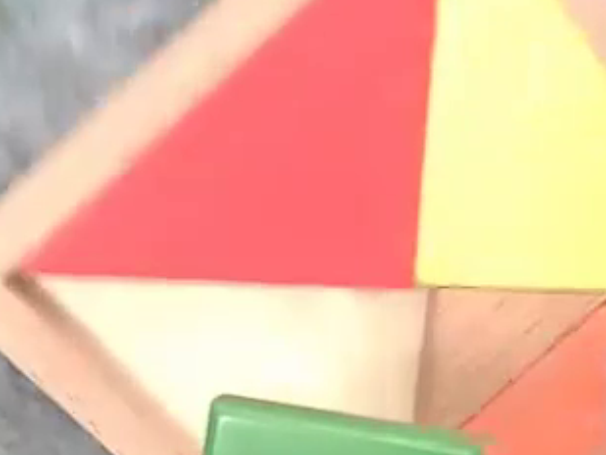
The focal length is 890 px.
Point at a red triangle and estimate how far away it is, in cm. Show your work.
Location: (281, 179)
Opposite edges: (230, 75), (412, 274)
Span in pixels = √((412 - 230)² + (274 - 75)²) = 270 px
True span ≈ 4.8 cm
Depth = focal length · true span / span in pixels = 890 · 4.8 / 270 = 15.8 cm
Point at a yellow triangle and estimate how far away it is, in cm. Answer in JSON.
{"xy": [552, 193], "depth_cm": 16.8}
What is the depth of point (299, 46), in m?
0.152
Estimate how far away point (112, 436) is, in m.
0.167
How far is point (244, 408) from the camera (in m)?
0.125
